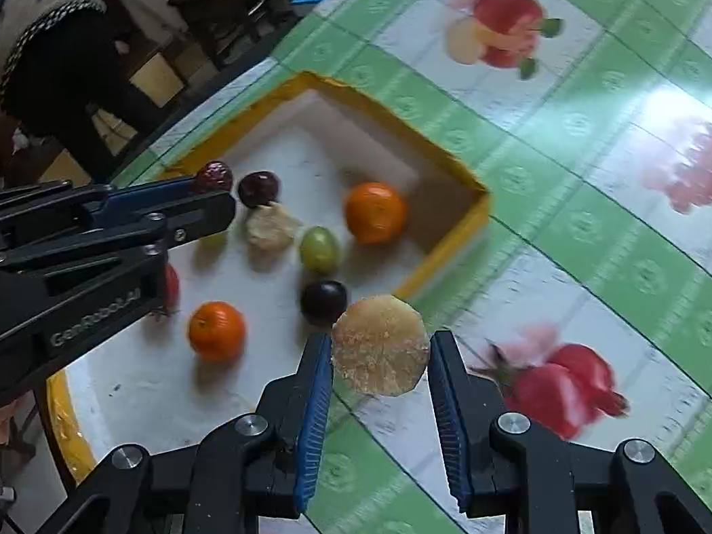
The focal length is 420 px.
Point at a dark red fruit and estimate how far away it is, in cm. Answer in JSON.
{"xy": [212, 178], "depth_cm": 18.4}
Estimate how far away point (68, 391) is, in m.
0.234
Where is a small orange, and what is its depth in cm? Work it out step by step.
Pixel: (374, 208)
Opposite edges: (344, 213), (407, 213)
Size in the image = 407 - 344 = 63 px
Physical size ≈ 3.5 cm
Depth = focal length × physical size / size in the image = 420 × 3.5 / 63 = 23.3 cm
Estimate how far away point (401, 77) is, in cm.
30.7
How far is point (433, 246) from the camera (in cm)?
24.1
